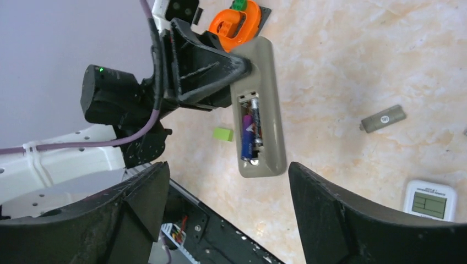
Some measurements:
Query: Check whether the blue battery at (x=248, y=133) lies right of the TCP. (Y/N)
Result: Y
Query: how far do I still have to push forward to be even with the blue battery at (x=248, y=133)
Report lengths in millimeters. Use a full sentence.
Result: The remaining forward travel before the fingers are even with the blue battery at (x=248, y=133) is 60 mm.
